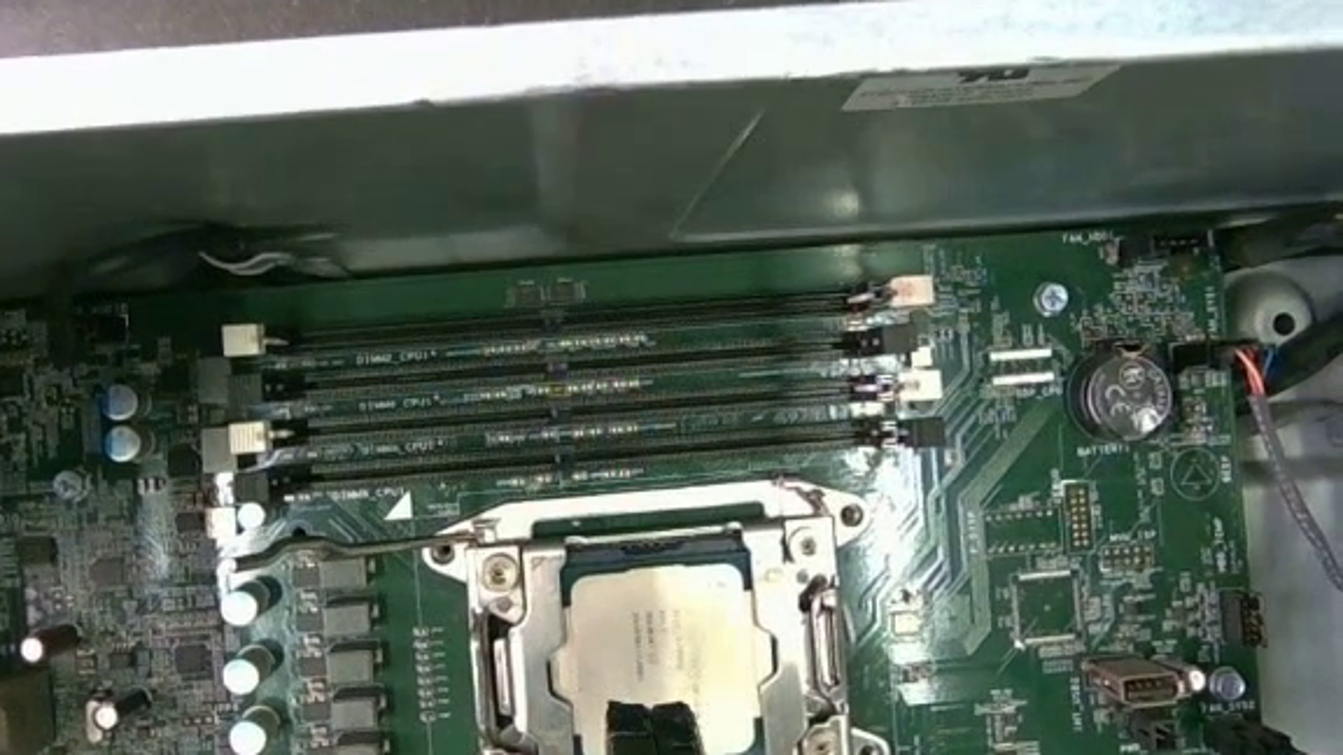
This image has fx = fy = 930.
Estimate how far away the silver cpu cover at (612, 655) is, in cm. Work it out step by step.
Real size: about 8.4 cm
Edge pixels: (473, 667), (847, 637)
Size in pixels = sqrt((847 - 473)^2 + (667 - 637)^2) = 375 px
Depth = focal length * real size / size in pixels = 930 * 8.4 / 375 = 20.8 cm
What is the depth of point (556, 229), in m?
0.182
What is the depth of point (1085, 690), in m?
0.216
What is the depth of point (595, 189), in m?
0.151
